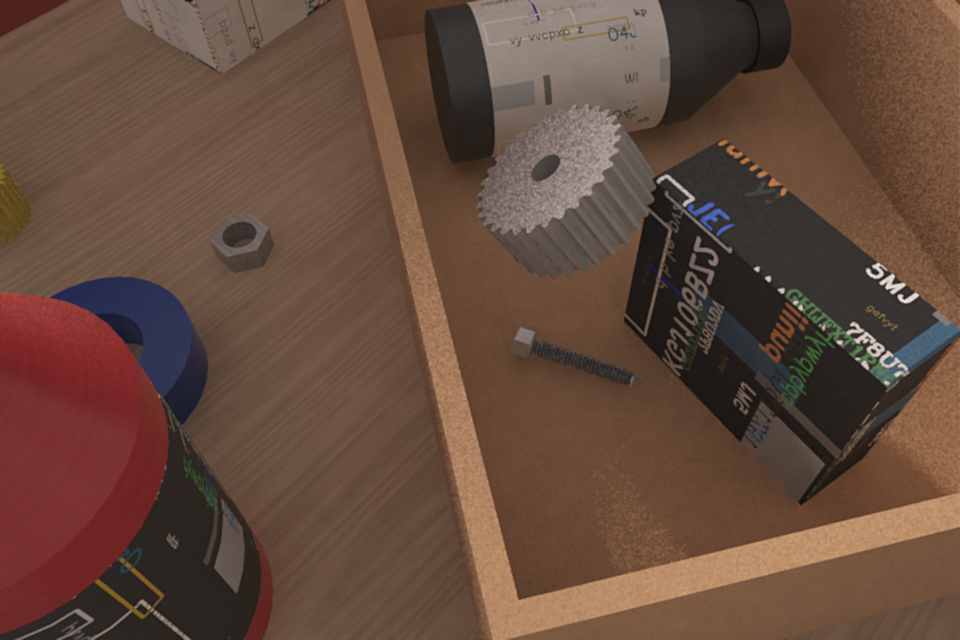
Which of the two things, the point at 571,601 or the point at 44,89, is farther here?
the point at 44,89

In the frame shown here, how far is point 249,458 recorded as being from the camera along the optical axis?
0.276 metres

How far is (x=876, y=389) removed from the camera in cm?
20.3

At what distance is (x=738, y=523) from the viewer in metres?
0.256

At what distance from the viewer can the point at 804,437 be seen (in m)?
0.238

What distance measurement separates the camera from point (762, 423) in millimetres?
253

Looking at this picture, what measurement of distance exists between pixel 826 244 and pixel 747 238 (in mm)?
21

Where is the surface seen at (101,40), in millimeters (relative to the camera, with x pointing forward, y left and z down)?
(404, 182, -134)

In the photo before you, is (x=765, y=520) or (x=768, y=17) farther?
(x=768, y=17)

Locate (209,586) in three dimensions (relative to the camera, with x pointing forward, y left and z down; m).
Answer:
(0.199, 0.064, 0.063)

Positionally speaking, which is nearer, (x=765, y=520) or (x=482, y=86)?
(x=765, y=520)

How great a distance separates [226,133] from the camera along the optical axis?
36.4 cm

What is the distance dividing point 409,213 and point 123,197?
0.553 feet

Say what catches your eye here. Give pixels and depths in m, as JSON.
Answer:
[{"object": "bolt", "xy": [567, 357], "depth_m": 0.283}, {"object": "gear", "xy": [572, 198], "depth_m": 0.221}]

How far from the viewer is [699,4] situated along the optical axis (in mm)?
311

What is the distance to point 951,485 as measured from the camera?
0.261 meters

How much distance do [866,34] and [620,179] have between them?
16.6cm

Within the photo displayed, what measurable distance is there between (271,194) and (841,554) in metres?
0.252
